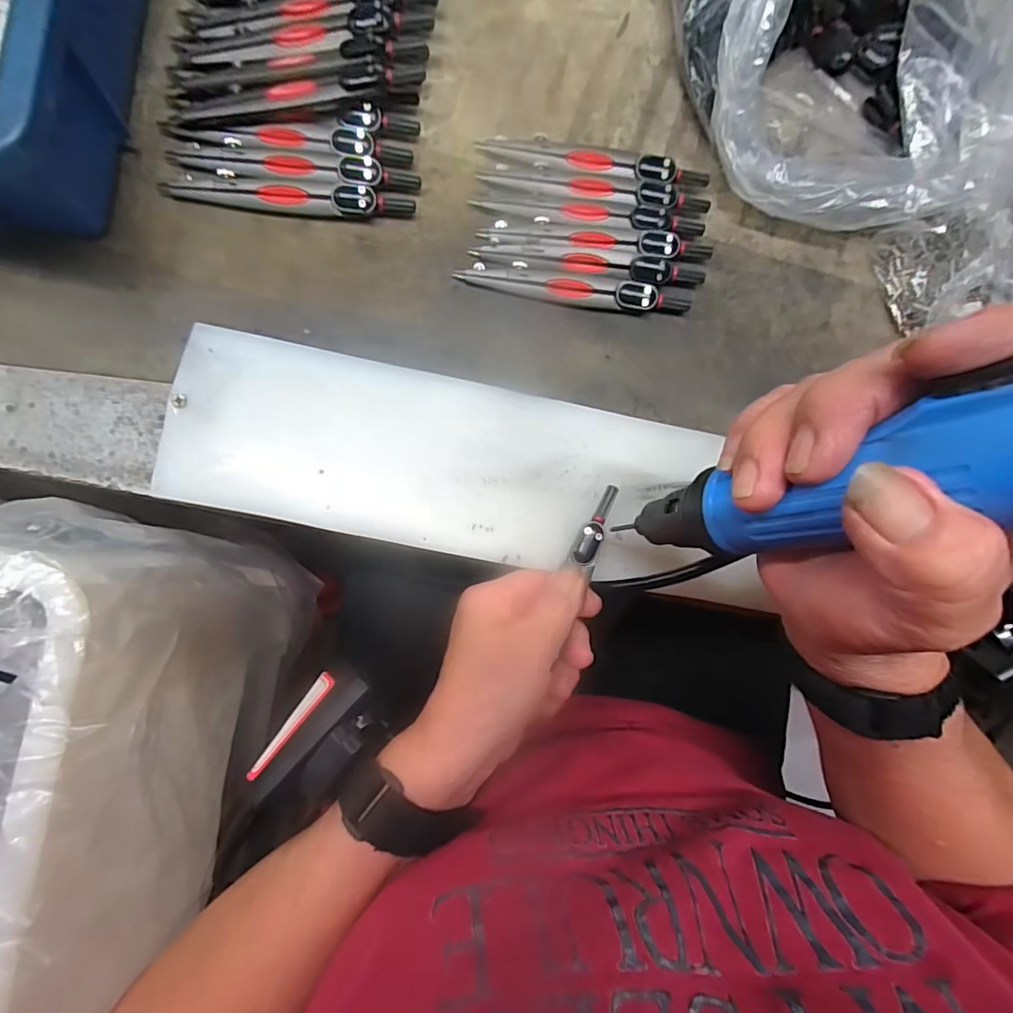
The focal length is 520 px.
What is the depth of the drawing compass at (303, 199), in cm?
27.6
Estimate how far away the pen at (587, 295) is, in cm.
28.9
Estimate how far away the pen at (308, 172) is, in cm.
27.6
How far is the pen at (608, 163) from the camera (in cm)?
29.4
